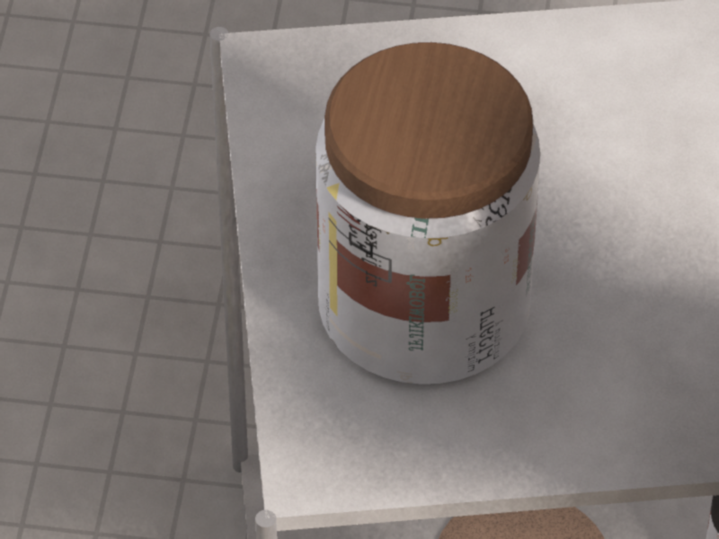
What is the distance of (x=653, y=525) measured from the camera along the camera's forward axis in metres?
1.636

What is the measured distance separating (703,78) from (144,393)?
0.420m

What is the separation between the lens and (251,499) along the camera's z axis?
1.646 meters

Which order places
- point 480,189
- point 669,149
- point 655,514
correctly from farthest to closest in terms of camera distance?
point 655,514 > point 669,149 > point 480,189

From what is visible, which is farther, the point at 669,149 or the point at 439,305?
the point at 669,149

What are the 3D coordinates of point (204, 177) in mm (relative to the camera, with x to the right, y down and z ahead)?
(-84, -50, 1788)

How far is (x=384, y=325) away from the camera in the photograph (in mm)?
1268

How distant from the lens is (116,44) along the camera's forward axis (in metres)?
1.848

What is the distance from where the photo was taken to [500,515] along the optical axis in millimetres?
1635

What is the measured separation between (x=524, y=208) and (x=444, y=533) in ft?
1.377

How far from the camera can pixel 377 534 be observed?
5.357 ft

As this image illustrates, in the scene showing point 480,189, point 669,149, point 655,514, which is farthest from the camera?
point 655,514

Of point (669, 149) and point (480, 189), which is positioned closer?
point (480, 189)

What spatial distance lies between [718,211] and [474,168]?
0.573 ft

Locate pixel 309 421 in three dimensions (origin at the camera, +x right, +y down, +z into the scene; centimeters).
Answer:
(-2.0, 6.0, 128.8)

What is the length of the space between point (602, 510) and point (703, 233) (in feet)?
1.065

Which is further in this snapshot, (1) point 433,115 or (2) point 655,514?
(2) point 655,514

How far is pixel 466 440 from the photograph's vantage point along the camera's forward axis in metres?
1.282

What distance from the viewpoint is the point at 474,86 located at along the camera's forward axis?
1240 mm

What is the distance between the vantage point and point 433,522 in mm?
1637

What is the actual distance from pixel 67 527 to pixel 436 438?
16.08 inches

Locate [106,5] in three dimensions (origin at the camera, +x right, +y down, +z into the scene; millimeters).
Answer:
(-143, -149, 1866)

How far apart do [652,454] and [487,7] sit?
62.8 cm
